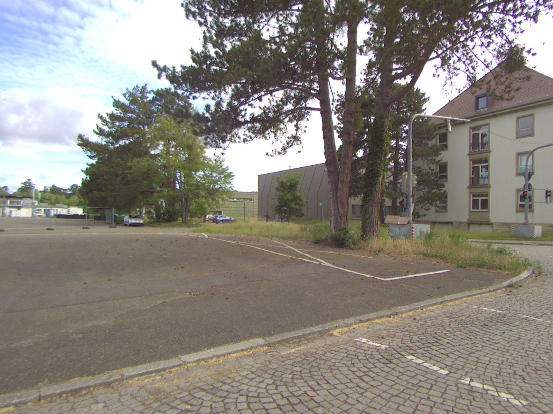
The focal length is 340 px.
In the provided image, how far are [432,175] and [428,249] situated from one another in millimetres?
27173

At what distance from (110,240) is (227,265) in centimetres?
658

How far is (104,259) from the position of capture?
8.67m

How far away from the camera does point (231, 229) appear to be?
22704 millimetres

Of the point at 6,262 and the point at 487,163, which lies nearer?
the point at 6,262

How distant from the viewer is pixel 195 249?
11.2 meters

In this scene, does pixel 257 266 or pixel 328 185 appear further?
pixel 328 185

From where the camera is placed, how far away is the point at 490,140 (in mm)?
35688

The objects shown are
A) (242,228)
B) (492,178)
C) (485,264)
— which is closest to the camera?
(485,264)

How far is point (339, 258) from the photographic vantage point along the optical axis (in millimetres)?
10253

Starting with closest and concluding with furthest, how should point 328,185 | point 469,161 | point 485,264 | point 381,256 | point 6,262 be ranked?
point 6,262
point 485,264
point 381,256
point 328,185
point 469,161

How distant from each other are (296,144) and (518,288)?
1486 centimetres

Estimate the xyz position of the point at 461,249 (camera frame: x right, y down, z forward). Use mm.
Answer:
(6544, 1439, 12074)

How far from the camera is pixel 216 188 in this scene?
4418 centimetres

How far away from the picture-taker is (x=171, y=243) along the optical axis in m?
12.6

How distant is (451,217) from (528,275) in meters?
33.1

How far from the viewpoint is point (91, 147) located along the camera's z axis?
41.7 m

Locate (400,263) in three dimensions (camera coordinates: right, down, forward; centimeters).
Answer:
(356, 155, 976)

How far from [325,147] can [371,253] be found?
5.42 m

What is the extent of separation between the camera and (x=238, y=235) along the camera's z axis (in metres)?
17.5

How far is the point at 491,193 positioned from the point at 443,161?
641 centimetres

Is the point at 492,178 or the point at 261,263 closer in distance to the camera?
the point at 261,263

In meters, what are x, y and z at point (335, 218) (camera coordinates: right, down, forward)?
(2.58, 0.49, 14.91)
